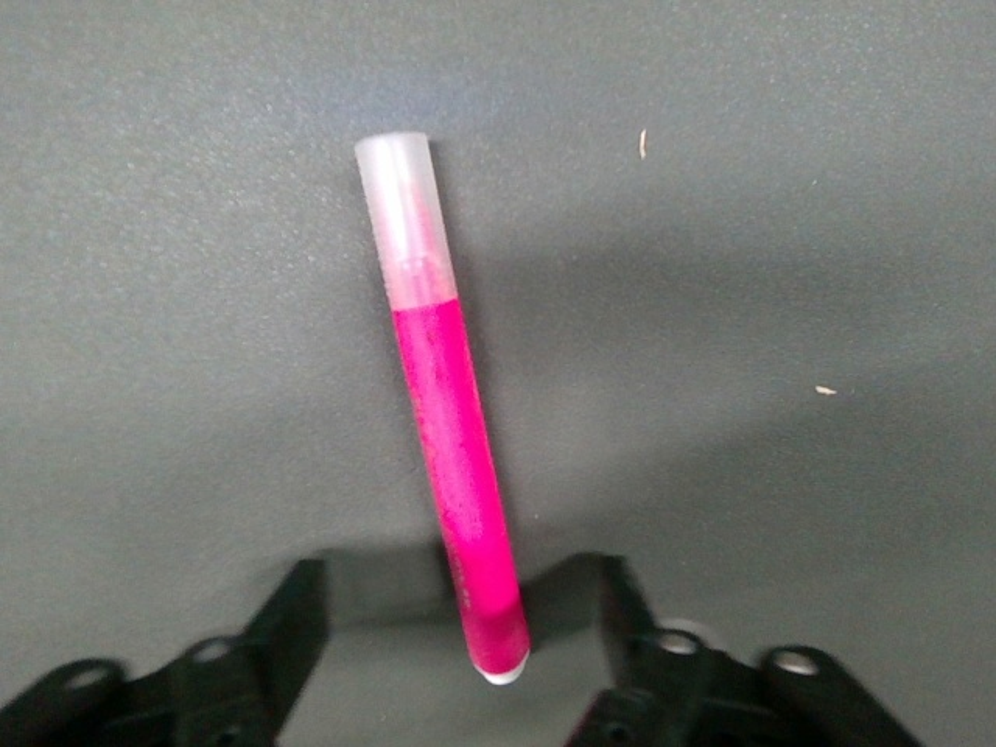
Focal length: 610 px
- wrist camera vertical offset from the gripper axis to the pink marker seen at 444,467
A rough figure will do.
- Estimate: 4 centimetres up.
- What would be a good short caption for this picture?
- Pink marker lying near a black gripper
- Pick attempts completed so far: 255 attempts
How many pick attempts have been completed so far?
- 255 attempts
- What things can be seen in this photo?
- Pink marker, black gripper fingers, grey surface, small pale specks
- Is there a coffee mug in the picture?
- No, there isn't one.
